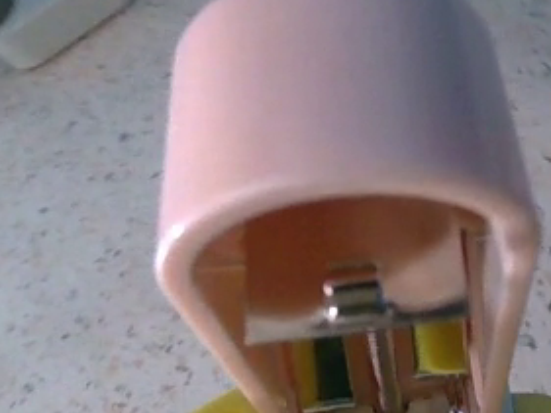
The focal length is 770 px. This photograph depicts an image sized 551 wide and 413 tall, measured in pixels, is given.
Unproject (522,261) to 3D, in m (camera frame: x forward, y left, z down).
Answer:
(0.059, -0.019, 0.004)

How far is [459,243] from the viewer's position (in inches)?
2.73

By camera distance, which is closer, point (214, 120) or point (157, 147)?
point (214, 120)

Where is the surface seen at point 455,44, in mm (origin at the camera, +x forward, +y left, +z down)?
(62, -15, -14)

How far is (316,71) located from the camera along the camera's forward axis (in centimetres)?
5.9

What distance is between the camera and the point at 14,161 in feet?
1.051

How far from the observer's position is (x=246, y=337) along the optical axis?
0.069 metres

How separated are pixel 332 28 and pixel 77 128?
263mm

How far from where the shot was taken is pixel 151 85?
0.301 m

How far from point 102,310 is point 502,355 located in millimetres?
219

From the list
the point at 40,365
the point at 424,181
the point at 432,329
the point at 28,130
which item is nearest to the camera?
the point at 424,181

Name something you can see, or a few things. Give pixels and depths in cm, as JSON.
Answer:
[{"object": "stapler", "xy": [344, 98], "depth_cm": 5.7}]

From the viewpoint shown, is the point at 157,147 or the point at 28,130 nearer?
the point at 157,147

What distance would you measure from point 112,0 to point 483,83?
280mm

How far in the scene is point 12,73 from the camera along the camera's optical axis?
0.342 meters

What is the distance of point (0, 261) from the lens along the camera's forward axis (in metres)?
0.302

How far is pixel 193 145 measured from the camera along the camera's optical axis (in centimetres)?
6.0

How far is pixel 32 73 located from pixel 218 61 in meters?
0.292
